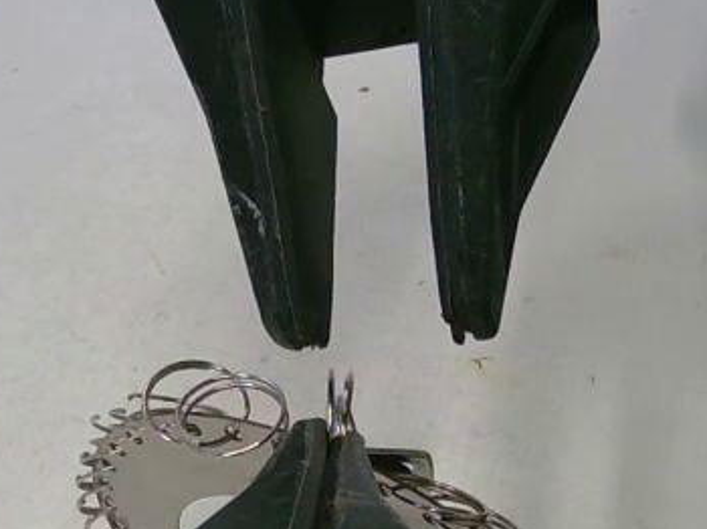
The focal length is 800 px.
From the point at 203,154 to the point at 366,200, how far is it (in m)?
0.13

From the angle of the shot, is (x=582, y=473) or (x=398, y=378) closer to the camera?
(x=582, y=473)

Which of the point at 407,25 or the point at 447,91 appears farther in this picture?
the point at 407,25

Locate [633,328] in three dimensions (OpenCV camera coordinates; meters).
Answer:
(0.128, 0.029, 0.363)

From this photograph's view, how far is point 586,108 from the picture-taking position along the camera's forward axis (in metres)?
0.51

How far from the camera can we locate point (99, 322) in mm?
415

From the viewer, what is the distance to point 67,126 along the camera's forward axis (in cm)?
58.4

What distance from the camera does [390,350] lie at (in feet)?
1.22

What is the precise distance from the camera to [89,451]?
1.146 feet

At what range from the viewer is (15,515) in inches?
12.90

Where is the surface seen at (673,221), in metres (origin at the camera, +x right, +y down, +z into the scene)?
(0.166, -0.022, 0.415)

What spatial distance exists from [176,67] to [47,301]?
0.26 meters

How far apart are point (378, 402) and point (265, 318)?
0.689 feet

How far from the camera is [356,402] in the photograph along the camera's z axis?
1.150 ft

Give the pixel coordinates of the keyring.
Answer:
[275,416]

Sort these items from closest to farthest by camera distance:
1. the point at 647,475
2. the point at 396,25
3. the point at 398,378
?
the point at 396,25 → the point at 647,475 → the point at 398,378

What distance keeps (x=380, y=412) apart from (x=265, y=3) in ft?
0.77

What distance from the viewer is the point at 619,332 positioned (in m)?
0.36
